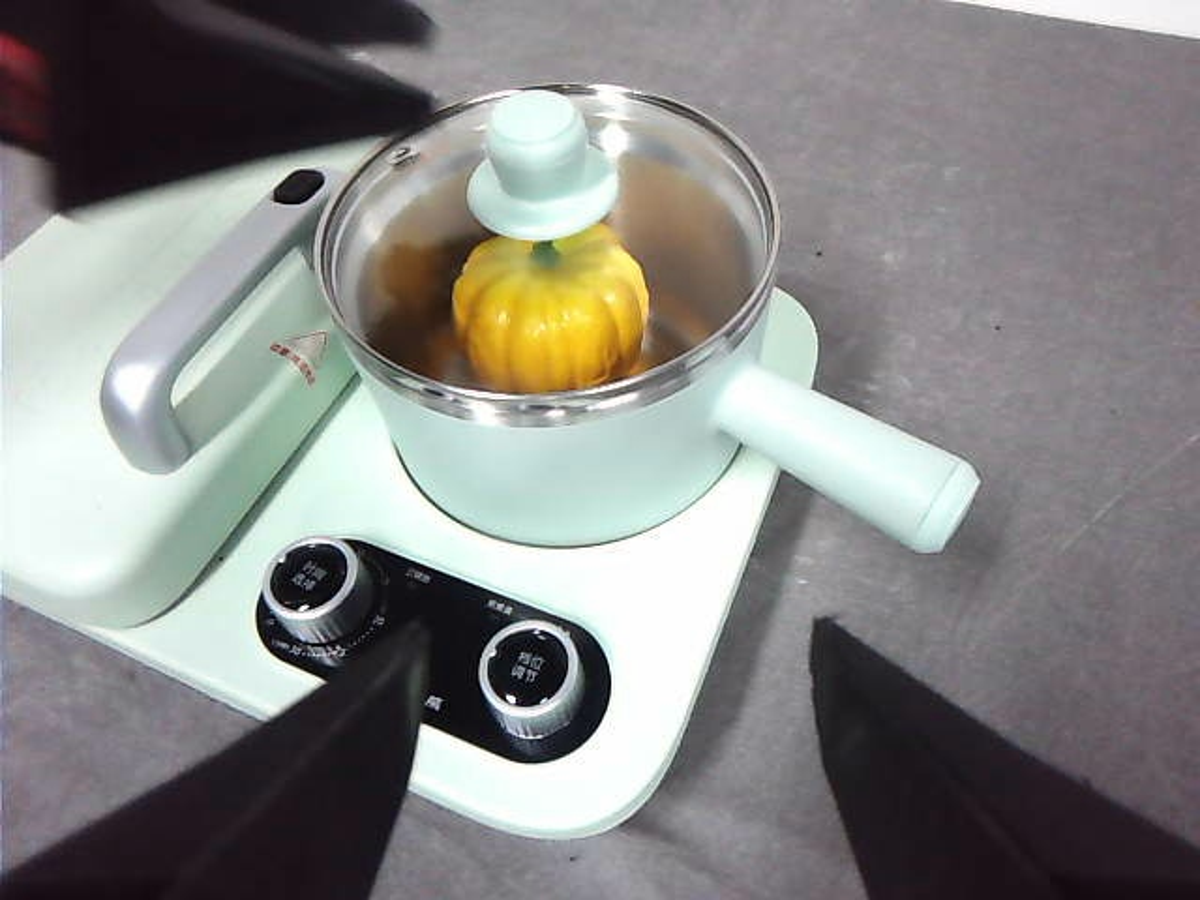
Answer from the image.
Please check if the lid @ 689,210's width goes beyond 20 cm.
No.
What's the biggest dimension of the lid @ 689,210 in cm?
Roughly 15.5 cm at its longest.
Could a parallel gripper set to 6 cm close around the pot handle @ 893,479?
Yes.
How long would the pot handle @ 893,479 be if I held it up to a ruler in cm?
8.3 cm.
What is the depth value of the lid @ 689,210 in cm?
The depth is 32.7 cm.
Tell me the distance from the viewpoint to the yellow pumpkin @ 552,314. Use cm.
Somewhere near 32.4 cm.
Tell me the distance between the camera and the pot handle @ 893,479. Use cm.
25.7 cm.
